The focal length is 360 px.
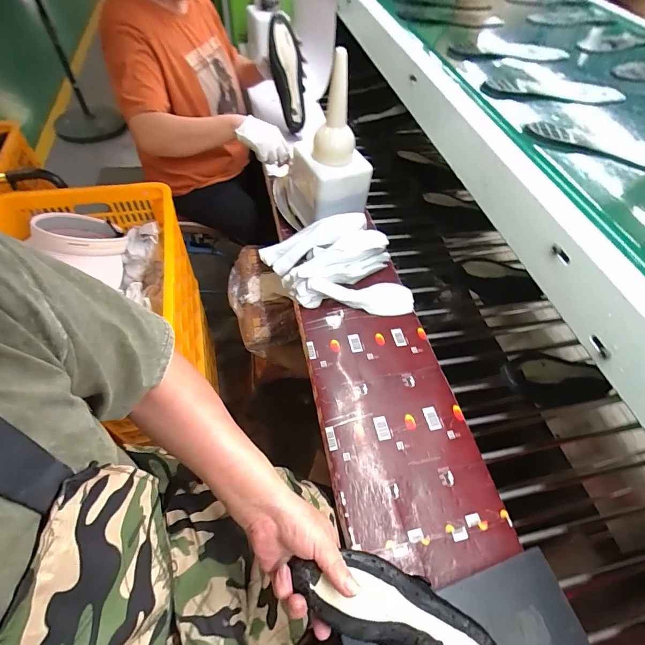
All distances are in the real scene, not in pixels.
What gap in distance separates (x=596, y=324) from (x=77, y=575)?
0.520 m

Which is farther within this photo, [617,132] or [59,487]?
[617,132]

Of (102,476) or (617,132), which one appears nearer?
(102,476)

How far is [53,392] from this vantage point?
0.226 meters

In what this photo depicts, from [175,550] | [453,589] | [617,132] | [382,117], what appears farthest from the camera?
[382,117]

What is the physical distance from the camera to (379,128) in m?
1.324

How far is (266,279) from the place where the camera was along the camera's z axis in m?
1.058

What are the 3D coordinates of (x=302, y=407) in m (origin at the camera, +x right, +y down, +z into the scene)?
(-0.071, 0.304, 1.268)

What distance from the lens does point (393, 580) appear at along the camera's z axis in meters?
0.387

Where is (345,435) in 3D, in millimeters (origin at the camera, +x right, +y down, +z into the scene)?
(38, 189, 595)

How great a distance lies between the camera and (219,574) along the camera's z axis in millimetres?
445

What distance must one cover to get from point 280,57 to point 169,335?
103.2 cm

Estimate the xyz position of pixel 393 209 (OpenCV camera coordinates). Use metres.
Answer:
(0.213, -0.340, 1.070)

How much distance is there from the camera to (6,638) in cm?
17.9

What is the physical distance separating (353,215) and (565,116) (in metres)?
0.418

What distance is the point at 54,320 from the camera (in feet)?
0.755

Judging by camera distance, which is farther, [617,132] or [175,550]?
[617,132]

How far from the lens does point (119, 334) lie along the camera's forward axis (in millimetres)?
328

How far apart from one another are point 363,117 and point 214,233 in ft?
2.248

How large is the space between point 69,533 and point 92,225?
92.3 cm

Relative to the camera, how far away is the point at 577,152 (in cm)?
55.0

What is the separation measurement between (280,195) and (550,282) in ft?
2.492

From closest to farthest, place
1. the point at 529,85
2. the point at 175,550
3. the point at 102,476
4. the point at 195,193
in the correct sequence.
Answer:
the point at 102,476 < the point at 175,550 < the point at 529,85 < the point at 195,193
